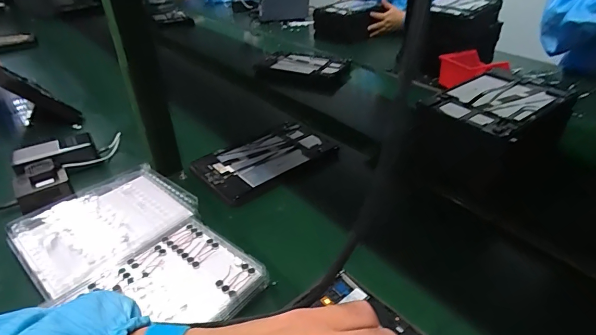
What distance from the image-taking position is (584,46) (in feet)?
3.438

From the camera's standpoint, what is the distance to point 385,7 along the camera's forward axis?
1.345 meters

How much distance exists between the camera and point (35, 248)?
0.514 metres

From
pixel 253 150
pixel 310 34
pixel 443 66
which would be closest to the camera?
pixel 253 150

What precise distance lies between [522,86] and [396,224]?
33.9cm

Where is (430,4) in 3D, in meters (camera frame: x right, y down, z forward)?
(0.334, -0.410, 0.970)

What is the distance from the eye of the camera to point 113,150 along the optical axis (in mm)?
751

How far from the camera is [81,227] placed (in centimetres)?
55.4

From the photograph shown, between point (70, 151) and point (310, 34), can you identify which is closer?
point (70, 151)

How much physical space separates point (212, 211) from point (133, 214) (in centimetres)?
11.5

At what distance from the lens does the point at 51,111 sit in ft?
2.937

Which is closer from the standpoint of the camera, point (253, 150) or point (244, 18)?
point (253, 150)

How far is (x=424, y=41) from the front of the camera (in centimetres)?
103.1

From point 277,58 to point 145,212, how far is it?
0.745 meters

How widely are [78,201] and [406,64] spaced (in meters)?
0.867

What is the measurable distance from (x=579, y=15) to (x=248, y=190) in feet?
3.120

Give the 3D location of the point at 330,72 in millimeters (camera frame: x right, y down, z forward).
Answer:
(92, -269, 1089)

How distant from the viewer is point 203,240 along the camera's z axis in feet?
1.712

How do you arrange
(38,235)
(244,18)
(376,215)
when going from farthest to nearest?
(244,18)
(376,215)
(38,235)

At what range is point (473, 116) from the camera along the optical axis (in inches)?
23.25

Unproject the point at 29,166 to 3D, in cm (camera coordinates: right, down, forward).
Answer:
(-46.1, -0.2, 66.2)

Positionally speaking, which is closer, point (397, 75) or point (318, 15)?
point (397, 75)

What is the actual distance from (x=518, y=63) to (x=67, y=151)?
1.154m
